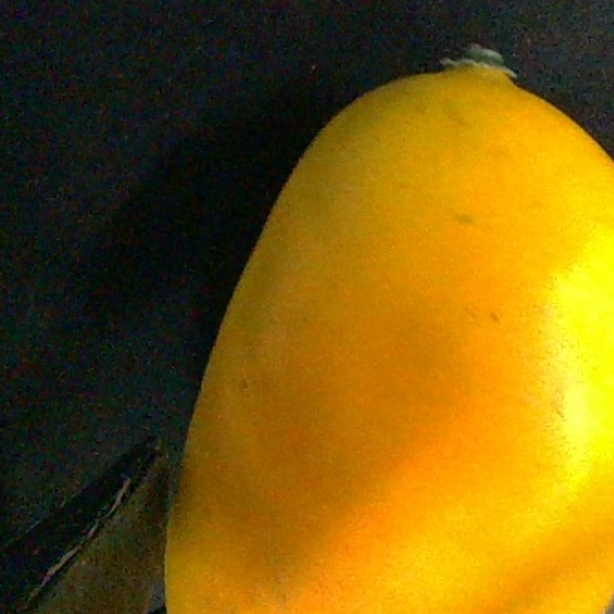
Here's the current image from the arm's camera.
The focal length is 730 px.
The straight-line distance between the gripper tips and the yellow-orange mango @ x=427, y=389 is 2.8 cm.
